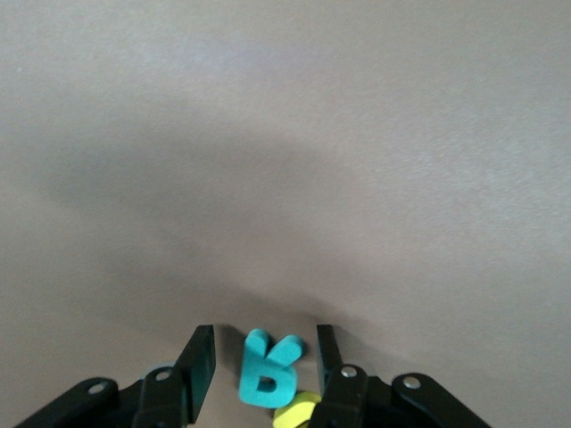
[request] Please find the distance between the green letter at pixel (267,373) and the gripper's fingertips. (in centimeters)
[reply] 1.5 centimeters
